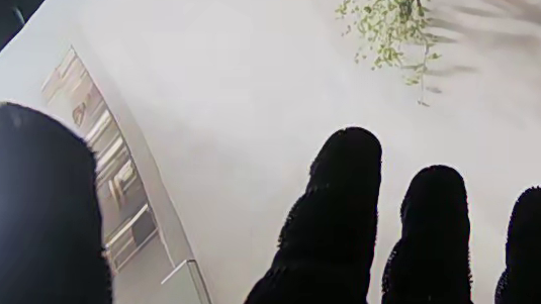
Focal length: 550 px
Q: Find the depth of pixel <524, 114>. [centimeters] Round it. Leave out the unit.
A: 56
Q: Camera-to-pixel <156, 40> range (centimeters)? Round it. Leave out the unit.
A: 101
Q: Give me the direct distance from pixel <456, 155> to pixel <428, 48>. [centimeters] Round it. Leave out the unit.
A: 14
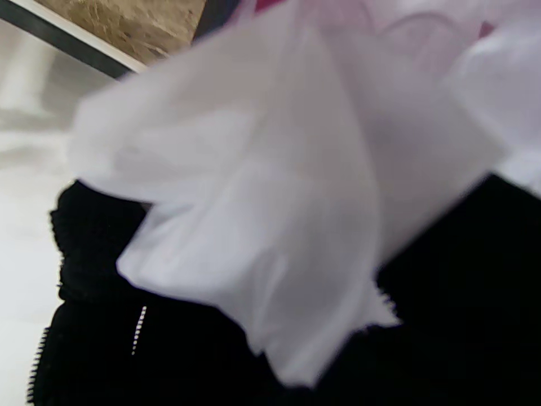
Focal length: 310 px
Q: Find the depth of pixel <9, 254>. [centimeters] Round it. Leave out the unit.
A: 29
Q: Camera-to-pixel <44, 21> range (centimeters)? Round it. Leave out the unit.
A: 27
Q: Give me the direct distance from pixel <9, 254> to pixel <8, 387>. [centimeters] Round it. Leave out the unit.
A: 14
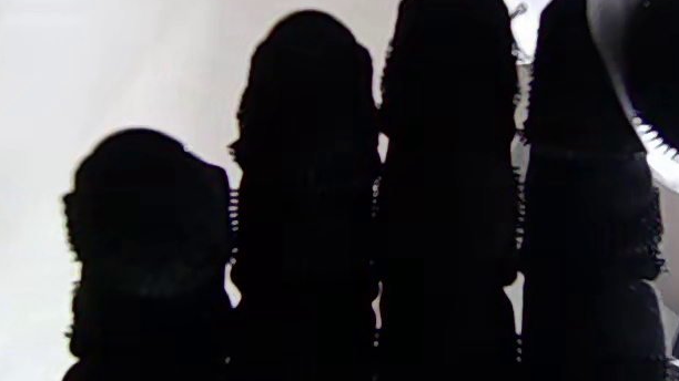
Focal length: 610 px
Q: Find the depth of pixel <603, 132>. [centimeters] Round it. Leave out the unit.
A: 9
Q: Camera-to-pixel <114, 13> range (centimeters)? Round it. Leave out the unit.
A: 59
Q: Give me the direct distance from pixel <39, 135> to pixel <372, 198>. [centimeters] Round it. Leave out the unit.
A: 55
